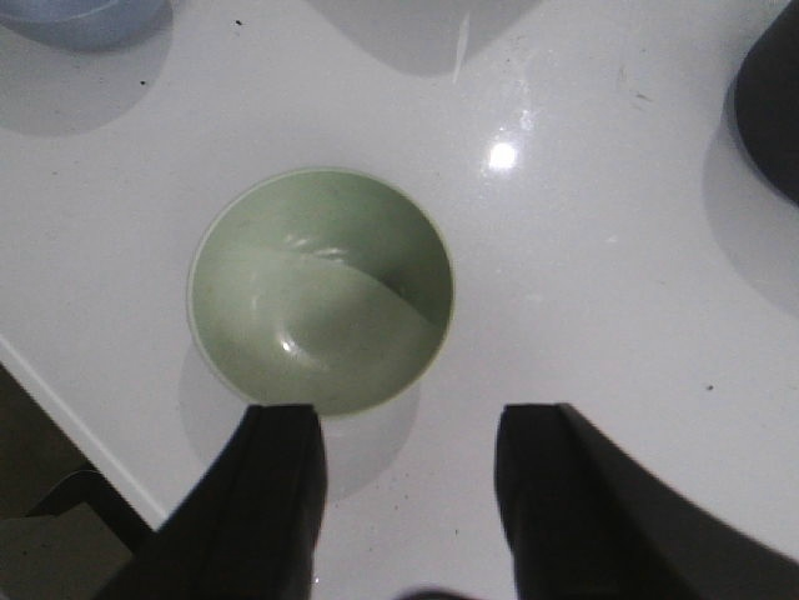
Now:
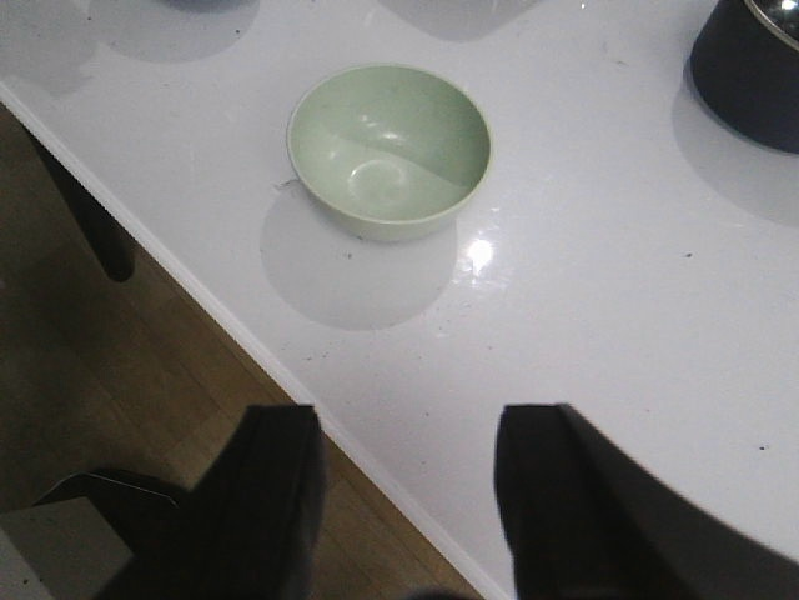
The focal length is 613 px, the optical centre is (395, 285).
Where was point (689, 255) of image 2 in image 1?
[710, 388]
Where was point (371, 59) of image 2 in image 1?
[315, 113]
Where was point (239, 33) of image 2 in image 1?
[144, 85]
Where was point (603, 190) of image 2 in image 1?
[607, 295]
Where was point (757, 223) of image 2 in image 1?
out of view
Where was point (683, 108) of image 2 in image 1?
[719, 161]
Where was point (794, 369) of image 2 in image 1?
out of view
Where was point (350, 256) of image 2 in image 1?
hidden
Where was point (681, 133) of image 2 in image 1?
[713, 201]
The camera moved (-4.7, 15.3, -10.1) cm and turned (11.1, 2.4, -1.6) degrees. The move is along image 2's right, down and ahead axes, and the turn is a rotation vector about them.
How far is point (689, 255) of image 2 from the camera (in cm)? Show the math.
Match in image 1: (710, 388)
Lens distortion: small
Corrected for the turn = (710, 388) rotated by (-11.1, -2.4, 1.6) degrees = (689, 521)
Disparity in y = 521 - 255 = 266 px
Pixels from centre = 521 - 285 = 236 px
Depth = (focal length * move down - pixels from centre * move ahead) / disparity = (613 * 15.3 - 236 * (-10.1)) / 266 = (9378.9 - (-2383.6)) / 266 = 11762.5 / 266 = 44.2 cm
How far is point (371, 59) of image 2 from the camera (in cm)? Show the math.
Match in image 1: (315, 113)
Lens distortion: small
Corrected for the turn = (315, 113) rotated by (-11.1, -2.4, 1.6) degrees = (295, 233)
Disparity in y = 233 - 59 = 174 px
Pixels from centre = 233 - 285 = -52 px
Depth = (focal length * move down - pixels from centre * move ahead) / disparity = (613 * 15.3 - (-52) * (-10.1)) / 174 = (9378.9 - 525.2) / 174 = 8853.7 / 174 = 50.9 cm
